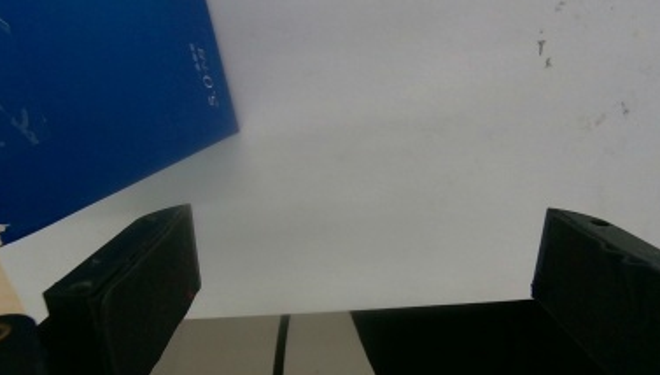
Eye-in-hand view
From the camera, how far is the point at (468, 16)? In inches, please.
About 8.2 inches.

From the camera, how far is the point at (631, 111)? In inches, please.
About 8.5 inches.

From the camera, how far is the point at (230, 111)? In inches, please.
About 9.1 inches.

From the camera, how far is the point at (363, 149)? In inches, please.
About 9.4 inches.

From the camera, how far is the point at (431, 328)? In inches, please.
About 11.3 inches.

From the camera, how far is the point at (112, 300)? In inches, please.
About 2.4 inches.

